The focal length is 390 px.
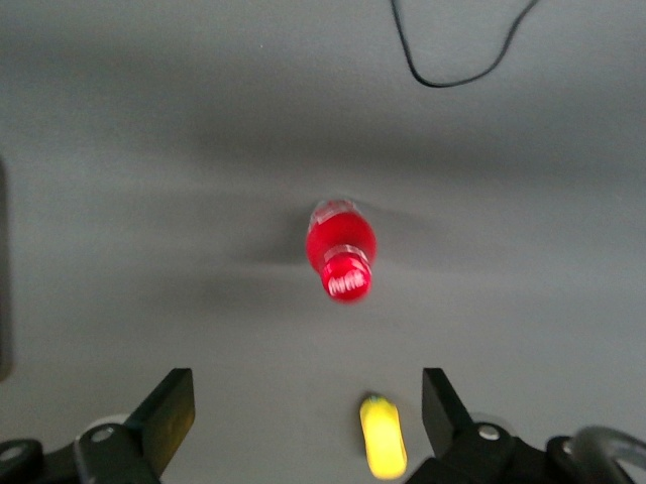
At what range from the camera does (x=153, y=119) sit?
0.359 meters

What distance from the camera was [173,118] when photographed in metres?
0.360

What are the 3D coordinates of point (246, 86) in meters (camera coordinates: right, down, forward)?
(-0.074, -0.143, 0.354)

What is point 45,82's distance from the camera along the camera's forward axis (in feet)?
1.149

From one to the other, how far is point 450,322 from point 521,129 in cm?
20.4

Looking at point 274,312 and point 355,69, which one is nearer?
point 355,69

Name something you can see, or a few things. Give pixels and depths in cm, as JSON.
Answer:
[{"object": "bottle", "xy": [340, 247], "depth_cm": 22.3}]

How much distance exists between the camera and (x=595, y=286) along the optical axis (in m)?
0.405

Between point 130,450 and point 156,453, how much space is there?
0.026m

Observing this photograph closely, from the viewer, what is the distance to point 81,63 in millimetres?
347

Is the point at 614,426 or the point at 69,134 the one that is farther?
the point at 614,426

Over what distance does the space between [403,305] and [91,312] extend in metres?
0.323

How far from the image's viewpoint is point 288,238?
386mm

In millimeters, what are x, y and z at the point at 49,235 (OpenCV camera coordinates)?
(-275, -7, 381)

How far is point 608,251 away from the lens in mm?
397

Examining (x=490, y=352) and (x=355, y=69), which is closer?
(x=355, y=69)

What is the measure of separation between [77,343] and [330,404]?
27.8 cm

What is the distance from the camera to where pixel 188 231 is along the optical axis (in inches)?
15.07
